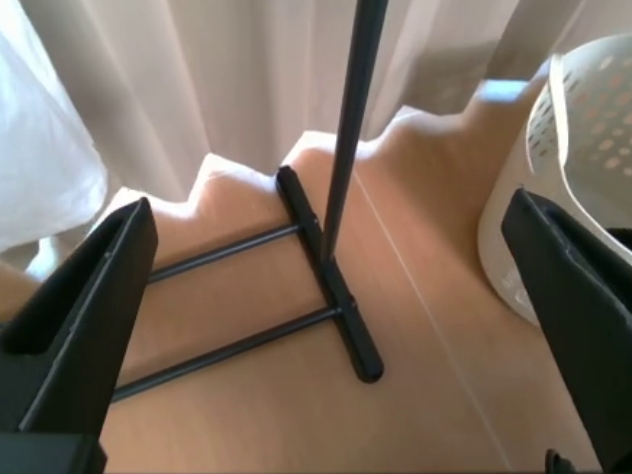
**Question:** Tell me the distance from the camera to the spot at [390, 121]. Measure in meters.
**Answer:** 0.973 m

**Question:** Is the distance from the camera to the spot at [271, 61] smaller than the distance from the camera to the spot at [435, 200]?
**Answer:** yes

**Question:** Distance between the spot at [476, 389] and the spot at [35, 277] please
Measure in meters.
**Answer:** 0.796 m

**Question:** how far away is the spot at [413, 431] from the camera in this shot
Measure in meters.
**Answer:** 0.744 m

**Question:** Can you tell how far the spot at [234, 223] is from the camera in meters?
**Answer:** 0.908 m

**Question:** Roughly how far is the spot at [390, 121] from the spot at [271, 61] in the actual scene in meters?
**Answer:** 0.359 m

